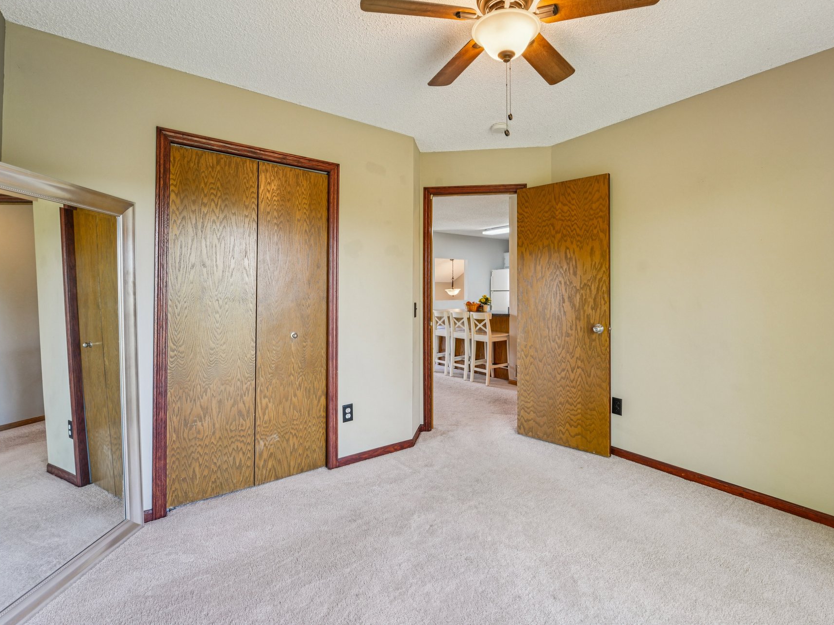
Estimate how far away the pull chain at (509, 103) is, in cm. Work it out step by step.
Opposite edges: (509, 61), (508, 136)
Physical span ≈ 29.0 cm
Span in the image = √((509 − 508)² + (136 − 61)²) = 75 px
Focal length ≈ 390 px
Distance from the camera = focal length × physical span / span in the image = 390 × 29.0 / 75 = 150.8 cm
